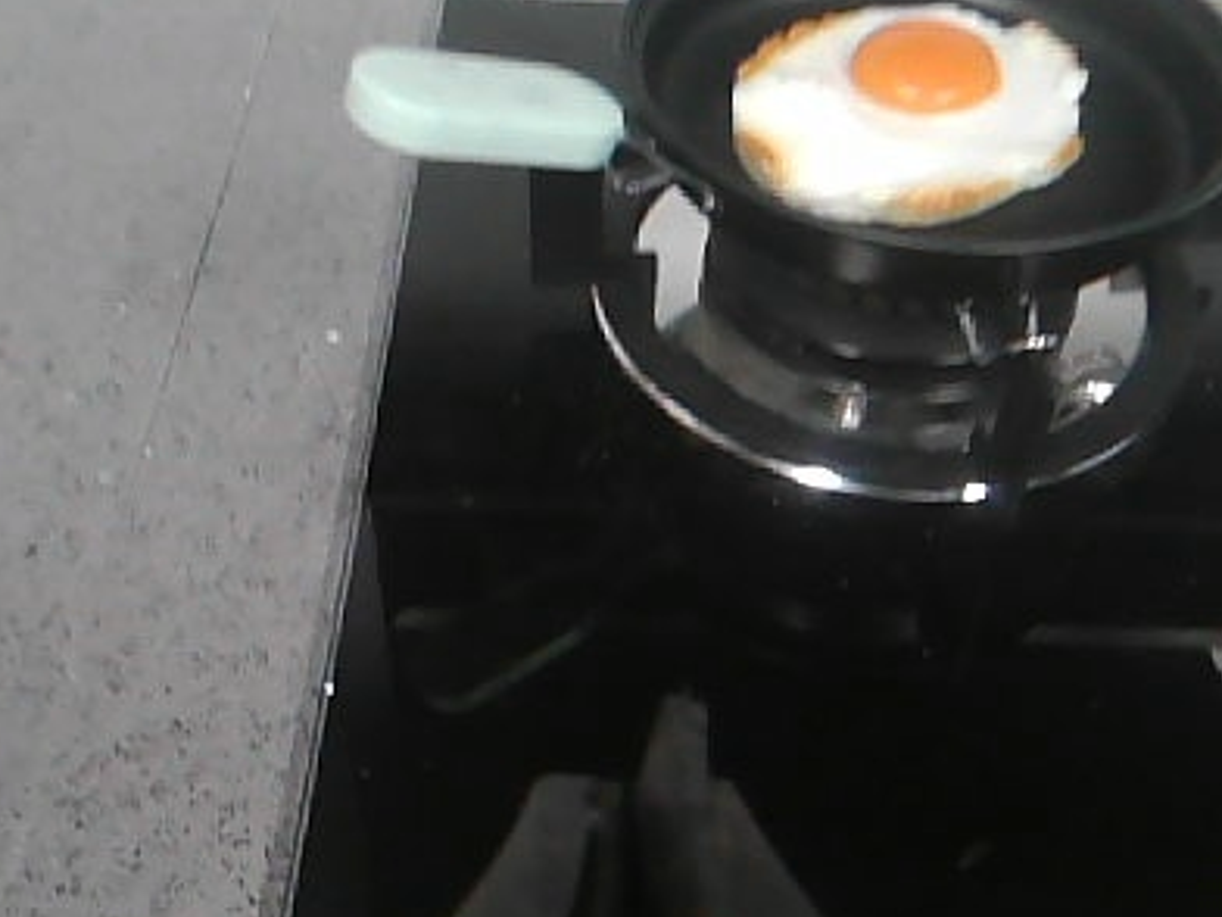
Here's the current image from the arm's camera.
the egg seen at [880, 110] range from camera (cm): 39.9
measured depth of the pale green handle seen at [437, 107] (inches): 12.6
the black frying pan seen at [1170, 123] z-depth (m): 0.404
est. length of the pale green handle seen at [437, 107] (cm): 6.2
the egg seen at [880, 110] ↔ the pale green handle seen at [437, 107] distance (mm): 132
